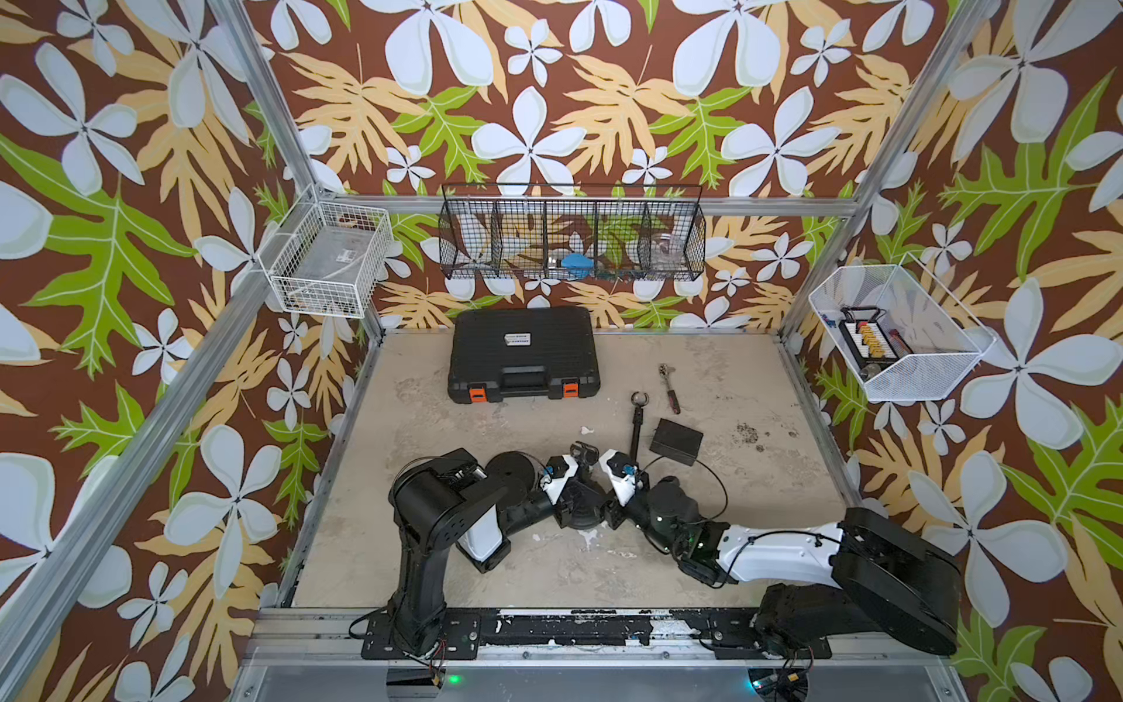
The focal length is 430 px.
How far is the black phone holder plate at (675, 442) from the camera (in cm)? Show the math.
Endpoints: (652, 433), (698, 450)
True size ~ 10.5 cm
Size in pixels = sqrt((698 - 652)**2 + (450 - 433)**2) = 49 px
Depth = focal length * true size / size in pixels = 430 * 10.5 / 49 = 92.1 cm
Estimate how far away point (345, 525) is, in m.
0.891
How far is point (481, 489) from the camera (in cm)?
55.8
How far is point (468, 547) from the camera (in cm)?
67.6
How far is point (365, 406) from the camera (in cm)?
108.4
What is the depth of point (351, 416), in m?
1.110
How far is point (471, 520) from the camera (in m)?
0.541
